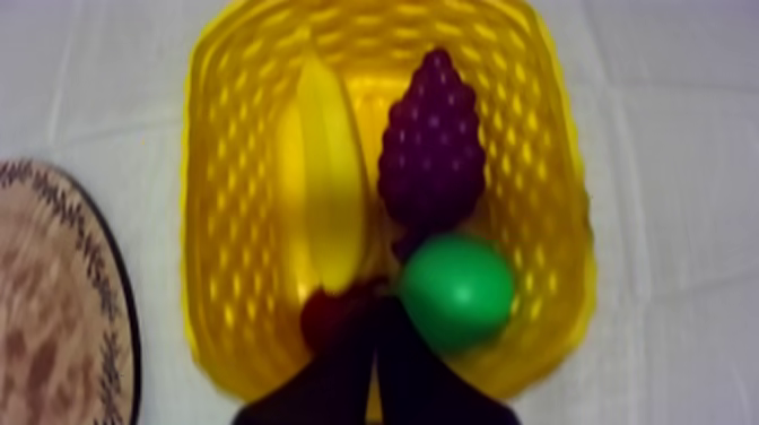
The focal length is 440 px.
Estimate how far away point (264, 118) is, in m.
0.258
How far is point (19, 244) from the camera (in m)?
0.270
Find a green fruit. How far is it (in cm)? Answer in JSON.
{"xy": [456, 278], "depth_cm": 21.7}
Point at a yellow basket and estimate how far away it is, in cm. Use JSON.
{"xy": [375, 35], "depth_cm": 25.4}
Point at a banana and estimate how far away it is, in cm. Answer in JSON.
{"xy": [333, 155], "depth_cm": 25.9}
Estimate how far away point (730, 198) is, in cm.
28.6
